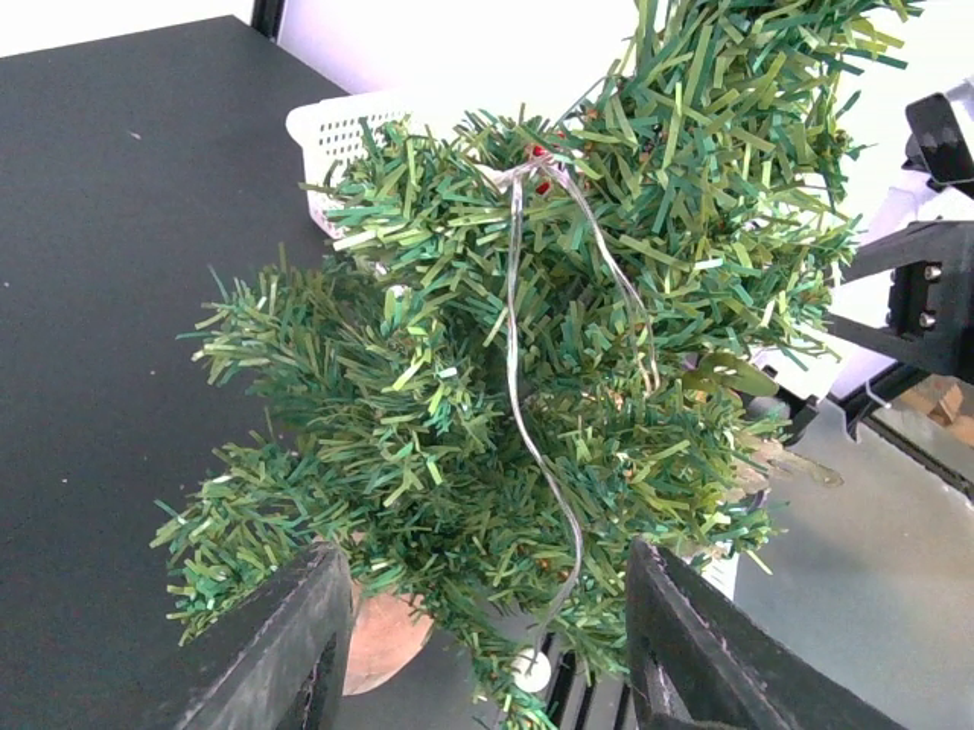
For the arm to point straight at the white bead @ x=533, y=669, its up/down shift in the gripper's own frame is 13 cm down.
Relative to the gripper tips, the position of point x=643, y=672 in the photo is lower.
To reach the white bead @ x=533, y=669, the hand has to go right.
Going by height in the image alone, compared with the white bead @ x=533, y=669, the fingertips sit higher.
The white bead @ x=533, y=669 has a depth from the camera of 23 cm.
